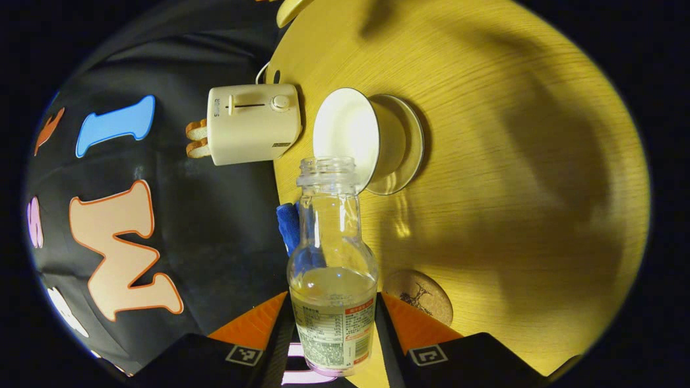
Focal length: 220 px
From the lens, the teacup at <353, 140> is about 157 millimetres away.
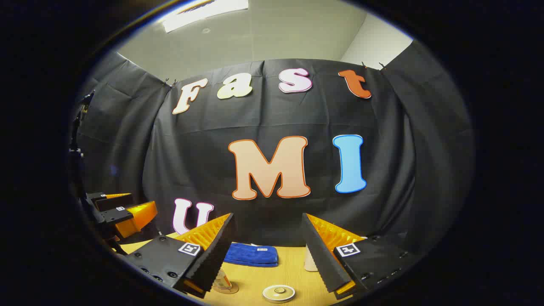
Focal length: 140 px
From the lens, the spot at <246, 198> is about 635 millimetres away.
